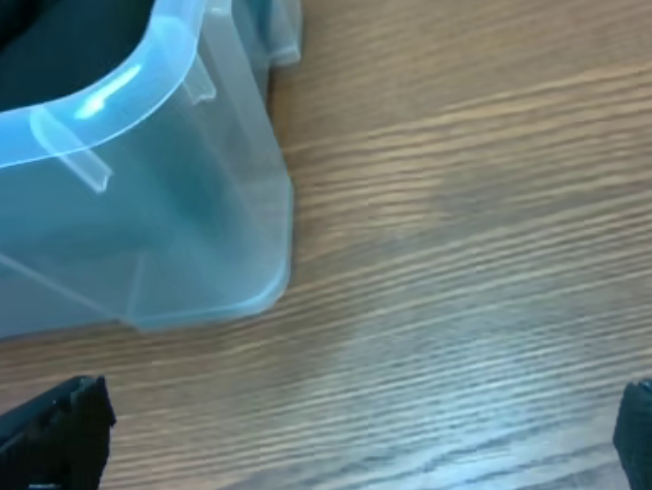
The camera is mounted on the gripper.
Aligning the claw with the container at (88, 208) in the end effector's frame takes 8.1 cm to the left and 0.4 cm up.
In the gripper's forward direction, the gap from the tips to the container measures 7.3 cm.
